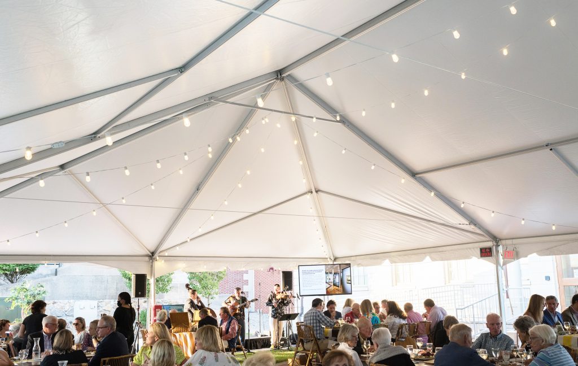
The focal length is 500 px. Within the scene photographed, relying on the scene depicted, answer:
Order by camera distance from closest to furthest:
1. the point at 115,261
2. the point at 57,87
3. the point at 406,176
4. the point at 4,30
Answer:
the point at 4,30 < the point at 57,87 < the point at 406,176 < the point at 115,261

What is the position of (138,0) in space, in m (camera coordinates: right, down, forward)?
(-1.00, -1.21, 3.32)

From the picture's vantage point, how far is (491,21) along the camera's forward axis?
5.06 meters

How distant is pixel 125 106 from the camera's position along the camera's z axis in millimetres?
5469

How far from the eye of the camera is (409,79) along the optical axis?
20.7 ft

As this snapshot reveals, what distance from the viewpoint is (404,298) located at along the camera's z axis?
16.8 m

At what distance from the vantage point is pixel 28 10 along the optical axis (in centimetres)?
301

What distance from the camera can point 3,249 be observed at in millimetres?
9867

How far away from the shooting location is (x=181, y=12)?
374 centimetres

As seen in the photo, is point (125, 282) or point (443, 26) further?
point (125, 282)

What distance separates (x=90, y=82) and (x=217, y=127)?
352cm

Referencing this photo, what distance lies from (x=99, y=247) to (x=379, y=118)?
6.91m

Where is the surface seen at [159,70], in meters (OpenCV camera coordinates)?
(-1.25, -1.08, 4.82)

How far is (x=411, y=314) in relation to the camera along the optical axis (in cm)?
888

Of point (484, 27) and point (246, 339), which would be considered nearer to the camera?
point (484, 27)

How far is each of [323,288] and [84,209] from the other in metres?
6.78

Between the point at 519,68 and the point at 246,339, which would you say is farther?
the point at 246,339

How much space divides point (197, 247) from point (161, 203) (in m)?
2.79

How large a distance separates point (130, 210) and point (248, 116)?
136 inches

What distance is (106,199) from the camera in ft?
29.8

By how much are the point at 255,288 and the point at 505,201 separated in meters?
13.9

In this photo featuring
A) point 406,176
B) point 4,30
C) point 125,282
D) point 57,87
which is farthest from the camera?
point 125,282

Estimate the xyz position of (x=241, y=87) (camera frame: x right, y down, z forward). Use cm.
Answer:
(-62, -125, 657)
